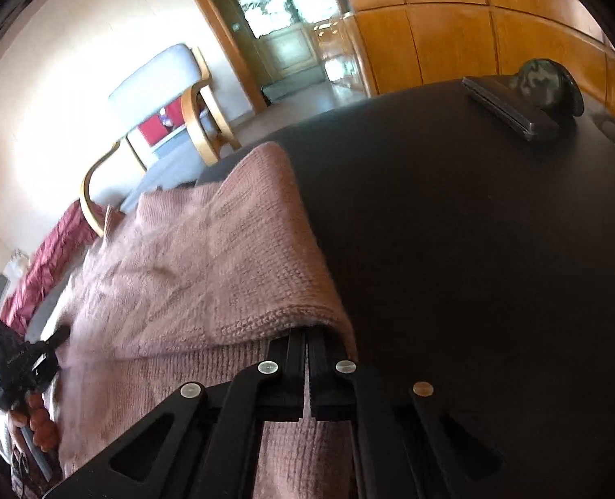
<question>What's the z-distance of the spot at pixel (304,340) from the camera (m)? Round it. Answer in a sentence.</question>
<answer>From the viewpoint of this photo, the spot at pixel (304,340) is 0.10 metres away.</answer>
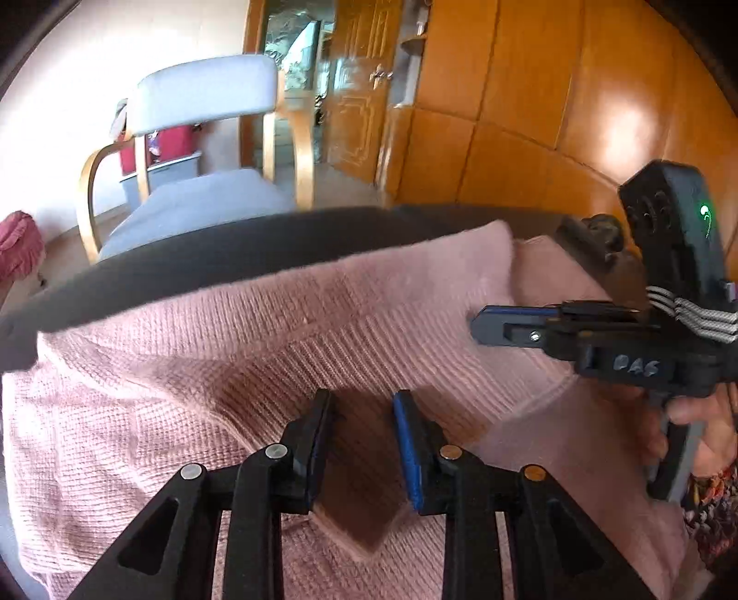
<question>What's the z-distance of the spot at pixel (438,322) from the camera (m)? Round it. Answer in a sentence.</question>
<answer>From the viewpoint of this photo, the spot at pixel (438,322) is 0.16 metres away.</answer>
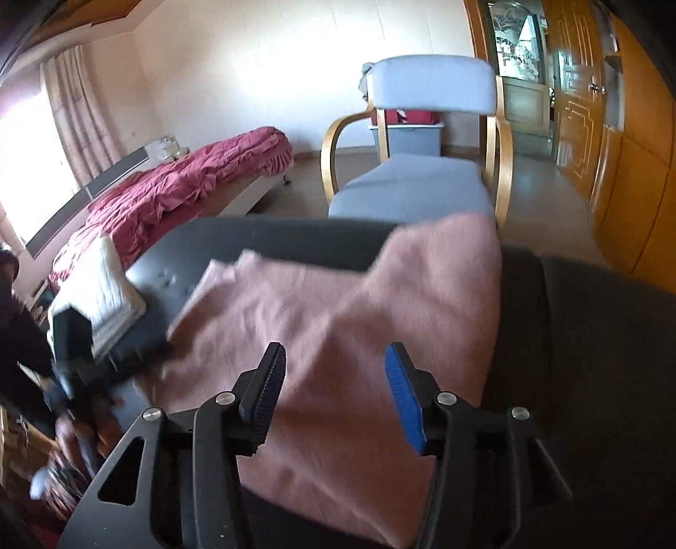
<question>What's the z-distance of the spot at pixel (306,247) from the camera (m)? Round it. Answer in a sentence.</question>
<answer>From the viewpoint of this photo, the spot at pixel (306,247) is 0.42 metres away.</answer>
